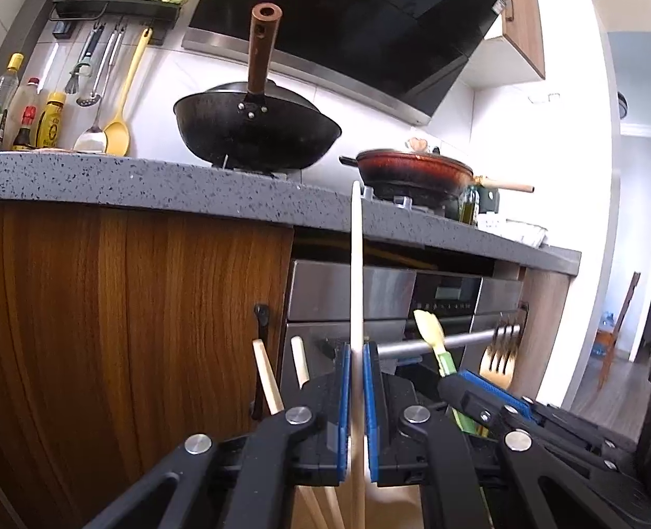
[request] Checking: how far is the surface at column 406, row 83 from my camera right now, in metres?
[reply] About 0.956 metres.
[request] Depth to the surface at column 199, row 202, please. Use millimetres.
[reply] About 280 millimetres.
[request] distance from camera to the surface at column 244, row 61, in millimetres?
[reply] About 785 millimetres.
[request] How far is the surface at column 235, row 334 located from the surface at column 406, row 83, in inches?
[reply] About 39.3 inches.
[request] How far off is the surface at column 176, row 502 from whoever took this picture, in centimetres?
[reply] About 4.7 centimetres.
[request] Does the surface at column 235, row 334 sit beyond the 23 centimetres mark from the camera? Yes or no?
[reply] Yes.
